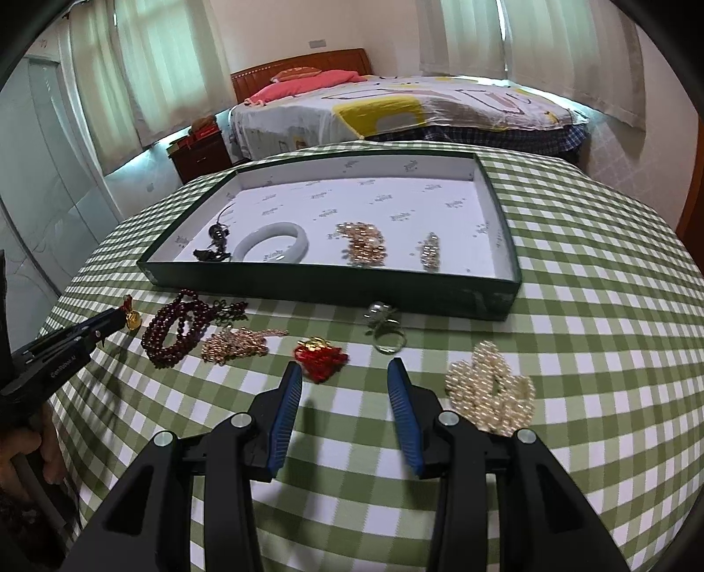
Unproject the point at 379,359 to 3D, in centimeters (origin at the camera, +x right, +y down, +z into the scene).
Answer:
(2.0, 3.1, 14.6)

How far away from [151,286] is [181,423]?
0.18 meters

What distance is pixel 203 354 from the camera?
0.541 ft

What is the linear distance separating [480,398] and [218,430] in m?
0.11

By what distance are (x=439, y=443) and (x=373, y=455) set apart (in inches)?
2.11

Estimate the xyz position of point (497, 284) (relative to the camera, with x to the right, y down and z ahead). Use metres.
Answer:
(0.080, -0.009, 0.123)

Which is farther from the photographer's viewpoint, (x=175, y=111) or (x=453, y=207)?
(x=175, y=111)

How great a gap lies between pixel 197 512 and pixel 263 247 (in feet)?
0.72

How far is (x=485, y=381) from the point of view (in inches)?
4.56

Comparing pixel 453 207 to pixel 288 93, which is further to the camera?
pixel 288 93

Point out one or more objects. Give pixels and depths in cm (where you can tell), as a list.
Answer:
- red charm (320, 357): 14.0 cm
- pearl strand (488, 392)
- ring (387, 335)

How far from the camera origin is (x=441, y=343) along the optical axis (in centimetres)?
14.5

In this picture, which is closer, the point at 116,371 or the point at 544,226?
the point at 116,371

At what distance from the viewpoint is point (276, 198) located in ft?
1.02

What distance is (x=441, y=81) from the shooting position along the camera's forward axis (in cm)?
105.7

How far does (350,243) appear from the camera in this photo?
0.21 metres

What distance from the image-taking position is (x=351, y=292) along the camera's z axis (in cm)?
16.2

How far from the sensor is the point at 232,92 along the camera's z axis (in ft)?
5.31
